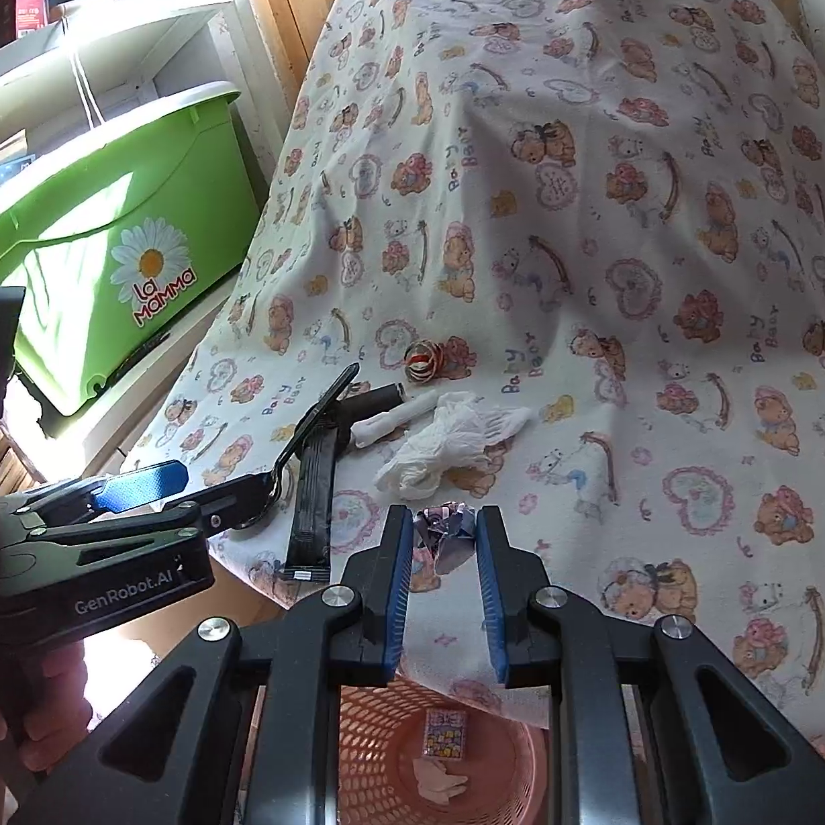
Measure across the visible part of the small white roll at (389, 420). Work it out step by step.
Physical span ~ 5.7 cm
Endpoints: (349, 440), (442, 394)
Span in the image = sqrt((442 - 349)**2 + (440 - 394)**2) = 104 px
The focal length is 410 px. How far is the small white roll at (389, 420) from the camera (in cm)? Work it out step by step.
Distance = focal length * physical span / span in the image = 410 * 5.7 / 104 = 22.5 cm
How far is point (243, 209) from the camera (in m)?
0.48
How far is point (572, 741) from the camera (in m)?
0.04
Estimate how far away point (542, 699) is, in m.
0.11
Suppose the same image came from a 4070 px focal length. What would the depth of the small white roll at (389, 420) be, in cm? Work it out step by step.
Distance = focal length * physical span / span in the image = 4070 * 5.7 / 104 = 223.1 cm
